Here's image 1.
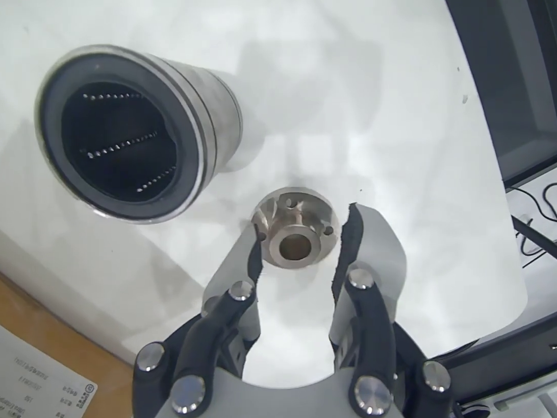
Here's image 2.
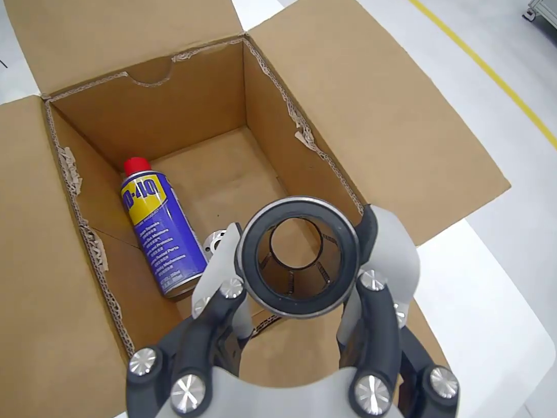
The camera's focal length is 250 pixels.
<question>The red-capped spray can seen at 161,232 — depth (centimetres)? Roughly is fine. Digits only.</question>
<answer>29</answer>
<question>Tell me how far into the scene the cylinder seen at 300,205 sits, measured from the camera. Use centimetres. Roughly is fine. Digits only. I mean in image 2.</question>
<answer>10</answer>
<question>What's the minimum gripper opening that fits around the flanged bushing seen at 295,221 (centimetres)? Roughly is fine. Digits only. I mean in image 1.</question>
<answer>4</answer>
